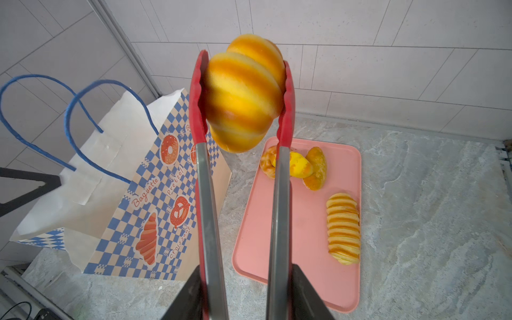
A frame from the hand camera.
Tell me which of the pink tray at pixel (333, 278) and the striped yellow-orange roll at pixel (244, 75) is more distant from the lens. Farther: the pink tray
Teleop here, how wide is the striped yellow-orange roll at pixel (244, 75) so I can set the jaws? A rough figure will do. 5cm wide.
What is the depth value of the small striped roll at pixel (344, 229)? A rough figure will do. 38cm, roughly.
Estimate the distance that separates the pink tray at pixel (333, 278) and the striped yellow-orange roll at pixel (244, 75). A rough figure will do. roughly 42cm
